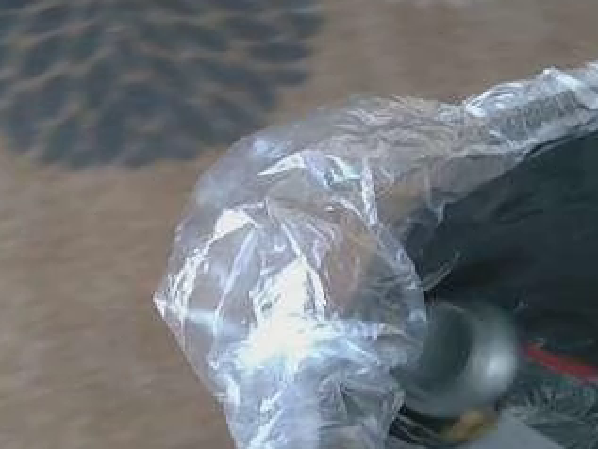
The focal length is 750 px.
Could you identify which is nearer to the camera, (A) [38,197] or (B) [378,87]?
(A) [38,197]

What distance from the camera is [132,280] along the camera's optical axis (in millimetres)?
507

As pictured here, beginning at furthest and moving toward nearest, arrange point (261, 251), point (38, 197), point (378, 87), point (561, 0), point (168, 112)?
point (561, 0) → point (378, 87) → point (168, 112) → point (38, 197) → point (261, 251)

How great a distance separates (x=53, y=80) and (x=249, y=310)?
48.5 cm

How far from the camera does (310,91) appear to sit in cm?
63.3

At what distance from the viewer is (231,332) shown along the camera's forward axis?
0.513 feet

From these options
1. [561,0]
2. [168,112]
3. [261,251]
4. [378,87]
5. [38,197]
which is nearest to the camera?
[261,251]

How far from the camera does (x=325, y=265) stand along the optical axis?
149 millimetres

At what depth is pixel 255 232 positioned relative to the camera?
155 millimetres

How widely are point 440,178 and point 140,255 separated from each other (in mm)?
381

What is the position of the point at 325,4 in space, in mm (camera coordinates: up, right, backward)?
(198, 23, -693)

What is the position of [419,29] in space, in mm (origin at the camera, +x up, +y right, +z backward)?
(177, 109, -701)

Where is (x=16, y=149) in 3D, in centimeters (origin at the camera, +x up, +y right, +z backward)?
(5.5, -20.8, -54.2)

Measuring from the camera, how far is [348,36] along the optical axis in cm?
67.7

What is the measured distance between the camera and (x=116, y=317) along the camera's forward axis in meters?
0.489

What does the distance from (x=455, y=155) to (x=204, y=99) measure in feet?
1.515

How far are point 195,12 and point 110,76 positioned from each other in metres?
0.106

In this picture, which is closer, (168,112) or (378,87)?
(168,112)

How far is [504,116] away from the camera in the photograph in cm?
17.5

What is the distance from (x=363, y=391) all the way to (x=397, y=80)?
0.538 m

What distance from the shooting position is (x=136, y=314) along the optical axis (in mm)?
494

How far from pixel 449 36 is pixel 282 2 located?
0.515 ft
